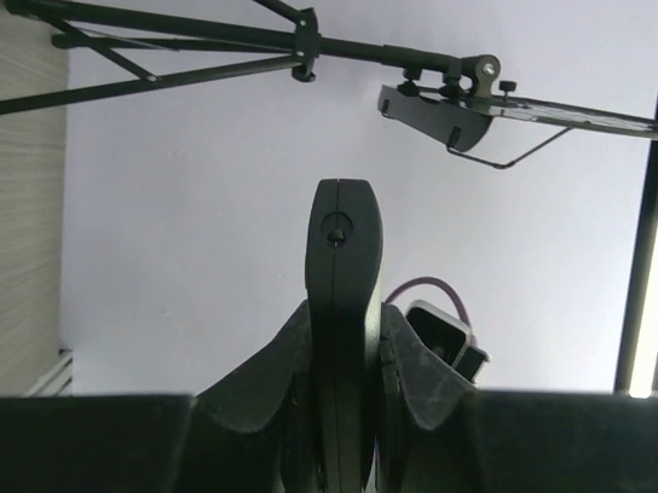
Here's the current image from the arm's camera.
How long would a straight line from the surface at (525, 166) to the surface at (23, 296) be in inches? A rough figure will do.
29

Is the camera more than 20 in away from the surface at (62, 381)? Write 1 for yes and 0 for no.
1

Judging from the image, how far is the surface at (598, 440) from the surface at (647, 104) in inches? A rough figure will do.
40

